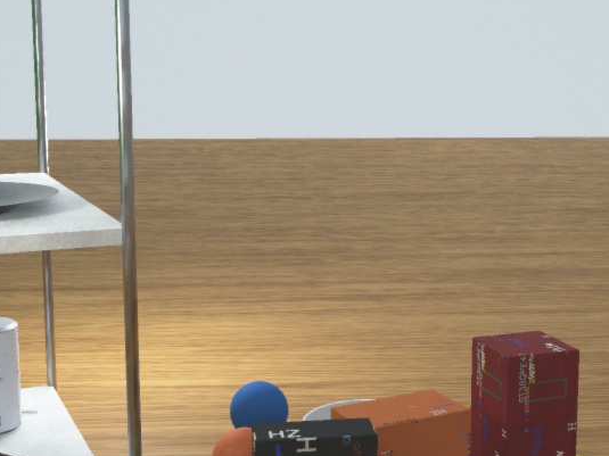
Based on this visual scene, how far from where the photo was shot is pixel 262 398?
1.197m

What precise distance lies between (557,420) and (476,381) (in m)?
0.076

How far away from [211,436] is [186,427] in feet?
0.147

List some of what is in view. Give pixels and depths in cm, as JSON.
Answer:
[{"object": "ball", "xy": [258, 405], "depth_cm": 119.3}]

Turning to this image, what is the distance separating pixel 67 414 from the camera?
4.193 feet

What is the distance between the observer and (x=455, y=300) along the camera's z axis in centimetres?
189.2

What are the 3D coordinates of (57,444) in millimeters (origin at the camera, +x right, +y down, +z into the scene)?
(-269, 236, 1183)

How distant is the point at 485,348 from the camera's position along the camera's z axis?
88.7cm

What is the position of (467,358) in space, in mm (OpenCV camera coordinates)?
(235, 189, 1536)

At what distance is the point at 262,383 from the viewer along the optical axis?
47.84 inches

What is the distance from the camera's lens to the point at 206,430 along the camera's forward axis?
1259 mm

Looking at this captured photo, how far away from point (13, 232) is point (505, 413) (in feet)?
1.421

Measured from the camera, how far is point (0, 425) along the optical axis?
47.57 inches

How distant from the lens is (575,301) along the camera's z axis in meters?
1.876
